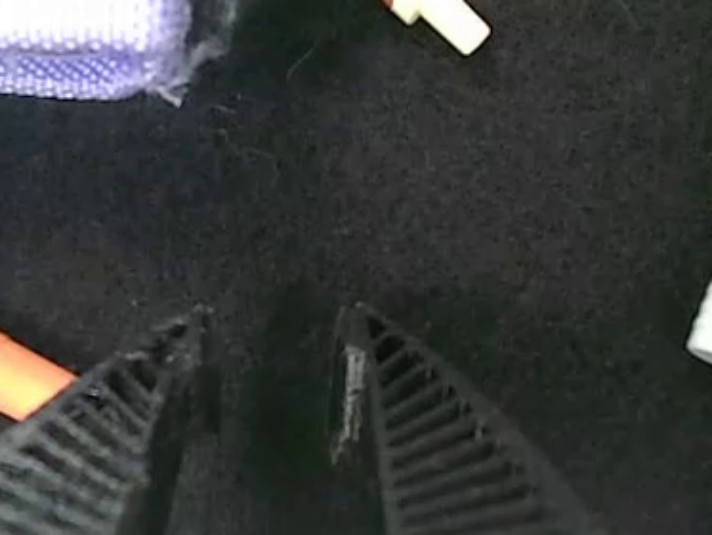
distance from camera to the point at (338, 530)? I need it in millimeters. approximately 144 millimeters
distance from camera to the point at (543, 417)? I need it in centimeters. approximately 14.6 centimeters
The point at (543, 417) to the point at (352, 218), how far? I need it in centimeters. approximately 4.5 centimeters
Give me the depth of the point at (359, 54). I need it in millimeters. approximately 144 millimeters
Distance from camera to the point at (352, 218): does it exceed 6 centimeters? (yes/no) yes
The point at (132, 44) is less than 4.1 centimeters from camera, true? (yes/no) no
